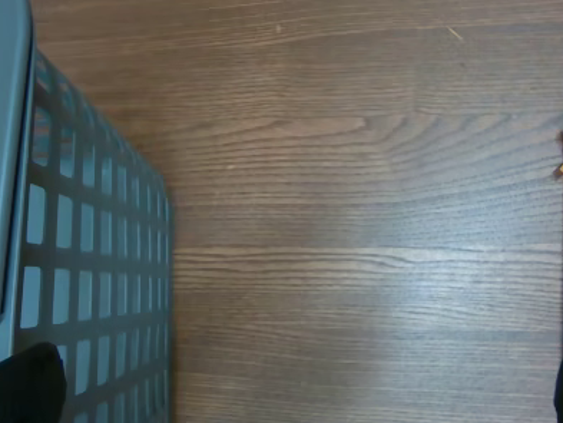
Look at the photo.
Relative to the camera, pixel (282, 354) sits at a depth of 418 mm.
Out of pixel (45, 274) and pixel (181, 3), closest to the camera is pixel (45, 274).
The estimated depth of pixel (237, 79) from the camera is 468 mm.
